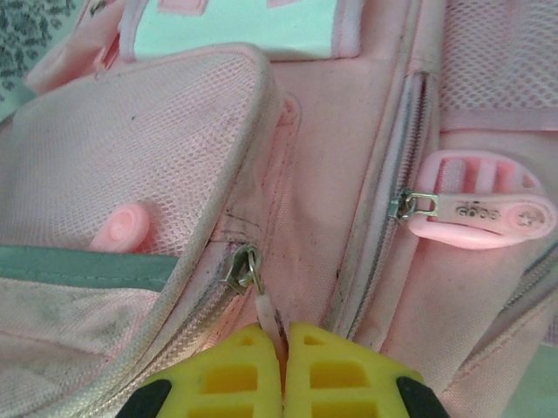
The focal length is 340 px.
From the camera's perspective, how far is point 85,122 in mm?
144

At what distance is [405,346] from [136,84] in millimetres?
145

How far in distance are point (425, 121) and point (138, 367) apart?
0.393ft

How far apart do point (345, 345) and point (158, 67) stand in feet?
0.411

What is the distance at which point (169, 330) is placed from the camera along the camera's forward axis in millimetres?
86

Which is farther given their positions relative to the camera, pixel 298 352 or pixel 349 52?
pixel 349 52

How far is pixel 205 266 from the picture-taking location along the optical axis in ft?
0.300

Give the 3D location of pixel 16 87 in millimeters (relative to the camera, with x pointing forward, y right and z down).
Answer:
(525, -407, -194)

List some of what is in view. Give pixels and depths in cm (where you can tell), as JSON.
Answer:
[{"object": "mesh-fronted pocket", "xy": [149, 148]}, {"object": "dull metal slider", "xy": [243, 268], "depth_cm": 9.4}, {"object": "broad pink rubber puller", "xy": [480, 212], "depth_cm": 10.8}]

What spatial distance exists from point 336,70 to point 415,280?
0.089m

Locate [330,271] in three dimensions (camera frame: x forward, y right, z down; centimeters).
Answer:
(11.7, 1.7, 2.0)

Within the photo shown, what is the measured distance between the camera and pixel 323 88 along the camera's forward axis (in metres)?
0.139

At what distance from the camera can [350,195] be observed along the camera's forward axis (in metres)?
0.121

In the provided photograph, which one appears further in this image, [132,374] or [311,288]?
[311,288]

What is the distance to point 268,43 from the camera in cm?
14.7

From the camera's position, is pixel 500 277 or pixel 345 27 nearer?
pixel 500 277

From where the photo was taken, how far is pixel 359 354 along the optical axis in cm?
7.3

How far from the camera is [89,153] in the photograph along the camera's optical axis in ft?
0.434
